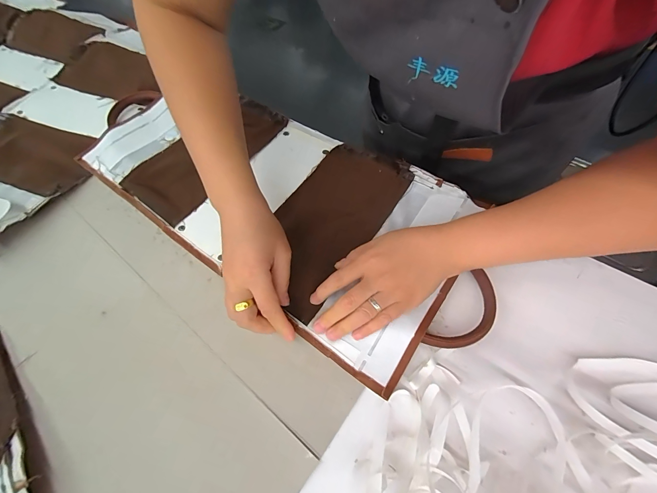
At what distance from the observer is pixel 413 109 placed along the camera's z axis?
376mm

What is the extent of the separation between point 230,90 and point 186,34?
56 mm

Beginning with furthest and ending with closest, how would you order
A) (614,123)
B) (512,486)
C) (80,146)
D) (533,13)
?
(80,146), (614,123), (512,486), (533,13)

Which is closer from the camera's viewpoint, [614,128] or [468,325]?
[468,325]

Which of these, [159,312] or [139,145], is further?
[139,145]

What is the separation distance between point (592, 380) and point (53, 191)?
0.648 meters

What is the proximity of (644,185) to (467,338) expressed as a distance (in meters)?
0.164

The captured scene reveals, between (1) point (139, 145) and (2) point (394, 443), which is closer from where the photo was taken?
(2) point (394, 443)

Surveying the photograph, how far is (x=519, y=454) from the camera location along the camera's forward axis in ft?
0.782

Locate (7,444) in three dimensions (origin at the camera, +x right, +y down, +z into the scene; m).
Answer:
(-0.266, 0.164, 0.247)

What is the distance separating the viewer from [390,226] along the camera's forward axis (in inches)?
13.39

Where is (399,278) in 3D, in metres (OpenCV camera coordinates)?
(0.065, 0.029, 0.271)

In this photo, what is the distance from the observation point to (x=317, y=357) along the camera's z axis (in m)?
0.284

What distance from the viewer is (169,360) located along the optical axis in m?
0.299

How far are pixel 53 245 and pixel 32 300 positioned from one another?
0.253 feet

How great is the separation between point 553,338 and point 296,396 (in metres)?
0.247

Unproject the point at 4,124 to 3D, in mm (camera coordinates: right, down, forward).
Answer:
(-537, -203, 496)

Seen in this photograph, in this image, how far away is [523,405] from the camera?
9.84 inches

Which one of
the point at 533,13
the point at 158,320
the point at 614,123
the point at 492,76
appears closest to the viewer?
the point at 533,13

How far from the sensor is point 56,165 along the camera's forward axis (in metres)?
0.439

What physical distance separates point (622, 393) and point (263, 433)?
0.311 meters

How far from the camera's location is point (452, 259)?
0.272 metres

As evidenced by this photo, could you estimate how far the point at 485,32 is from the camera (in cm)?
16.5
